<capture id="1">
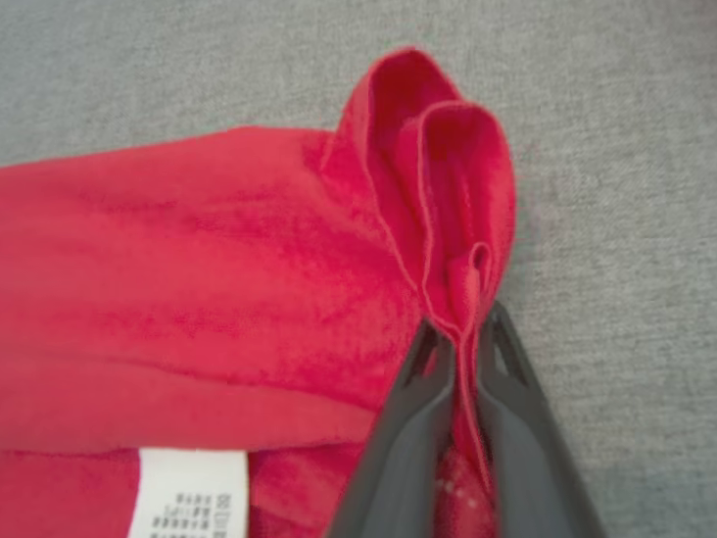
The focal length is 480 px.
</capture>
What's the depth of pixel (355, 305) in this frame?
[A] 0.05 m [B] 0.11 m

B

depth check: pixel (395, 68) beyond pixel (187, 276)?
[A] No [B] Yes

A

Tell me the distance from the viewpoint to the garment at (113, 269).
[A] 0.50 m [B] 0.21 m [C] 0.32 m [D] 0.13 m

D

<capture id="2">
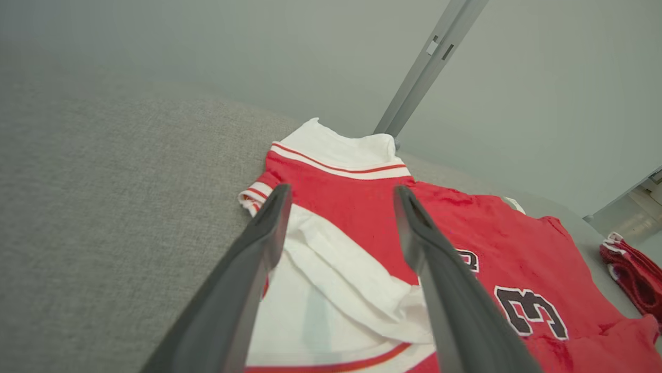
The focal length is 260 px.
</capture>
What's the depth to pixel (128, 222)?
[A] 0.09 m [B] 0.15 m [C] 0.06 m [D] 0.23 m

B

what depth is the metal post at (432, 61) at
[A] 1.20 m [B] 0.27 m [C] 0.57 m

C

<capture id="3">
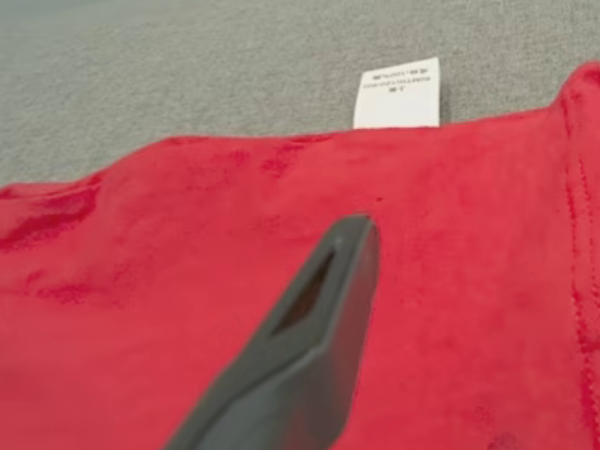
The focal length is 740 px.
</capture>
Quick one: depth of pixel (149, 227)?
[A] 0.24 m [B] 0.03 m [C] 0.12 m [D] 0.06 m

A

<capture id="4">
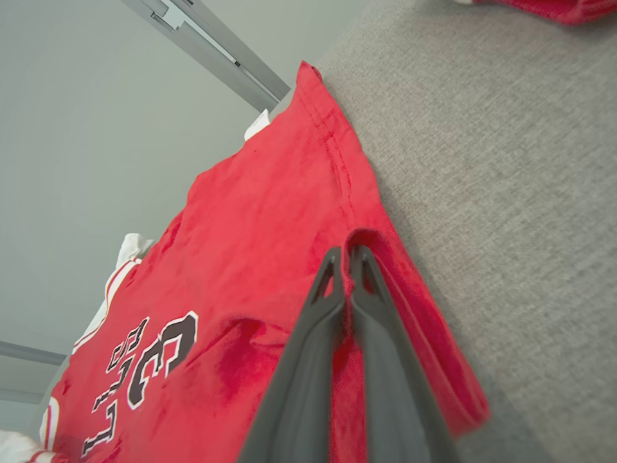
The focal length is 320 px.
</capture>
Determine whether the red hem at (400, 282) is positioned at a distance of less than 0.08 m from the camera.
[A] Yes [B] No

B

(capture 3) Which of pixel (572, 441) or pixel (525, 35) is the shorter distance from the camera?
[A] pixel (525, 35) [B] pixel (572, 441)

B

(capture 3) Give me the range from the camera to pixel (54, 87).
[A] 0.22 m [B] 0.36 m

B

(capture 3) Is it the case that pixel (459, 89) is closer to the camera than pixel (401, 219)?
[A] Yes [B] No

B

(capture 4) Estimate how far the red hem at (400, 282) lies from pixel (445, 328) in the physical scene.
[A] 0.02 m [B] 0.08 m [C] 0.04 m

A

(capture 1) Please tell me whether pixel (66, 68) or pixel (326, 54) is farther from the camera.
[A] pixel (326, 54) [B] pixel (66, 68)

B

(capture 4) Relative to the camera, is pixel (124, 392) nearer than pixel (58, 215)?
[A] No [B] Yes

B

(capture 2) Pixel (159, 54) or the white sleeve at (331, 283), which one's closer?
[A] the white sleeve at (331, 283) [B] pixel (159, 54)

A

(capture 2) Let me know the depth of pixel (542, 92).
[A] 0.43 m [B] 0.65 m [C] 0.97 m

B

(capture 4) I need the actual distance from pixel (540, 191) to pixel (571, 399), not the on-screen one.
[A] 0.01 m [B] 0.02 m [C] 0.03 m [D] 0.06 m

D

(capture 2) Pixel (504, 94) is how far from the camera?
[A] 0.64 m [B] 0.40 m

A

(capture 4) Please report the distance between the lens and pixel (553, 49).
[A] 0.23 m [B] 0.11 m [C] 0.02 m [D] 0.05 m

B

